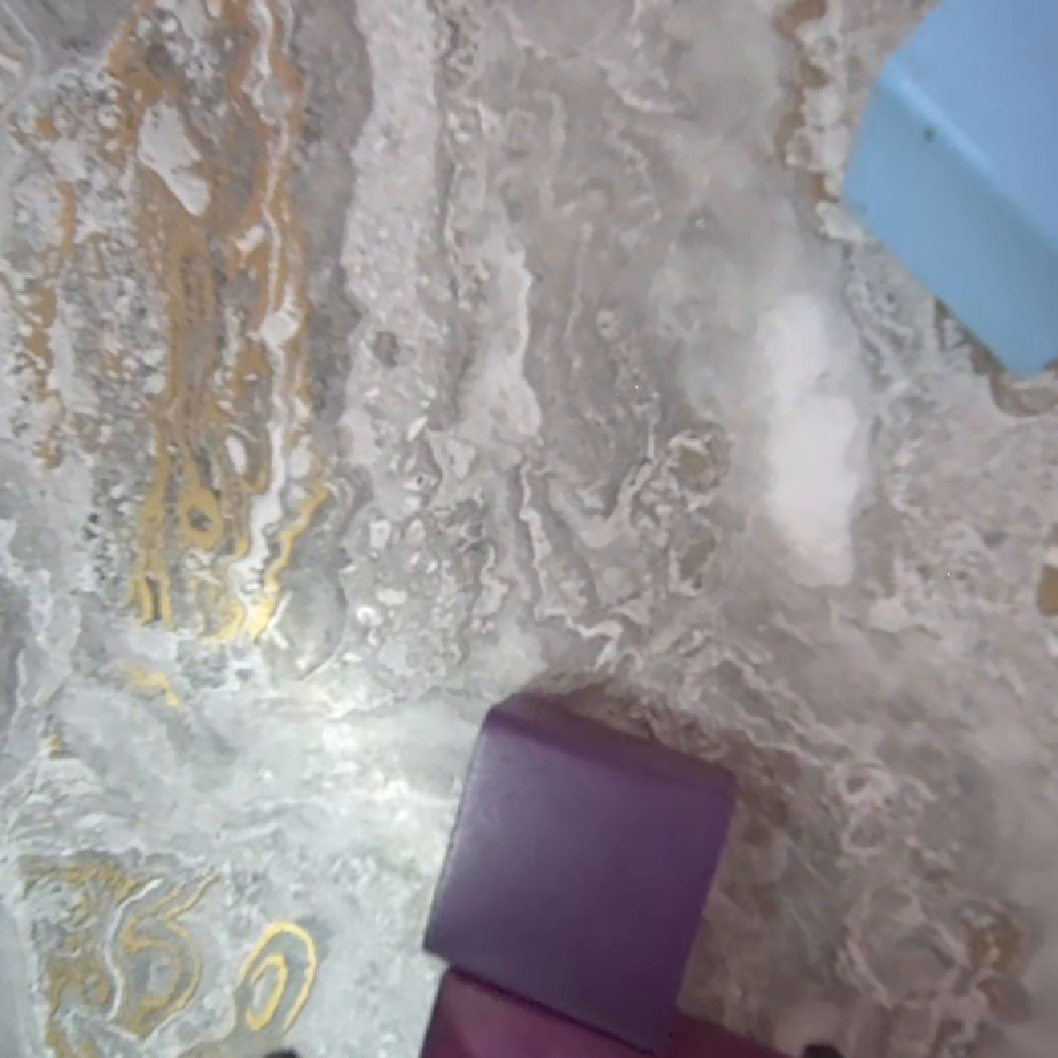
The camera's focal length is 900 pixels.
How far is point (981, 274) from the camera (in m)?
0.09
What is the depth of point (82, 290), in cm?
13.3
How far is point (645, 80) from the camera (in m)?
0.11
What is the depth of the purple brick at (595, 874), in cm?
10.4
